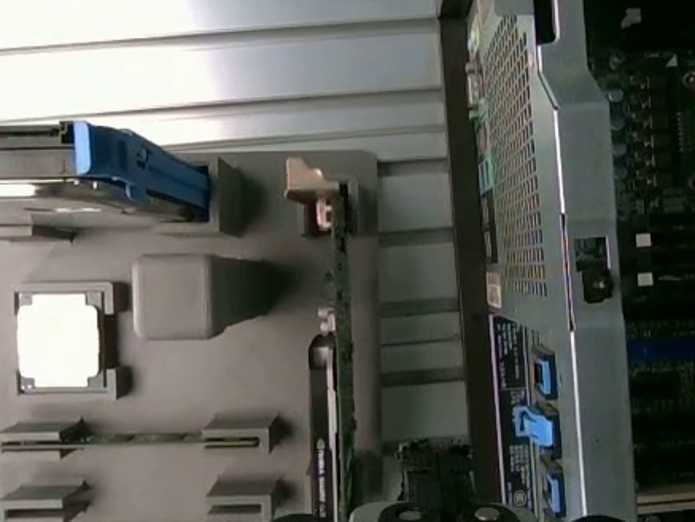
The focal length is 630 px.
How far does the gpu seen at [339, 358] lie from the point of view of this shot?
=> 28.0 centimeters.
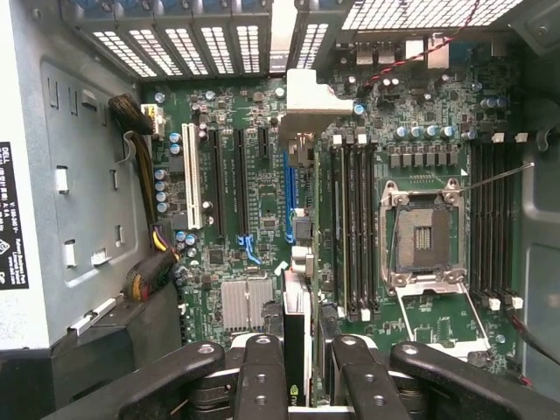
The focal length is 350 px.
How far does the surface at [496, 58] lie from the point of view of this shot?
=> 27.6 centimeters.
